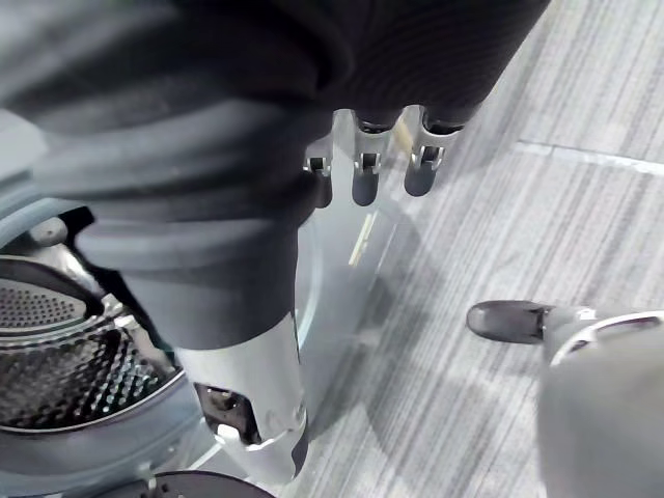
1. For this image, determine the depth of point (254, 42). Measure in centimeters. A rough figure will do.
4 cm
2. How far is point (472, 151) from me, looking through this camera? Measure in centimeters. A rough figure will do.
61 cm
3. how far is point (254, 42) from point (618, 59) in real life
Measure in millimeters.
741 mm
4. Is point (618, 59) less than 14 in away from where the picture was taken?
No
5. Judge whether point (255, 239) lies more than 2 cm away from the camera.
Yes
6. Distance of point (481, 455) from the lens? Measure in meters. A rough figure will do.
0.53 m
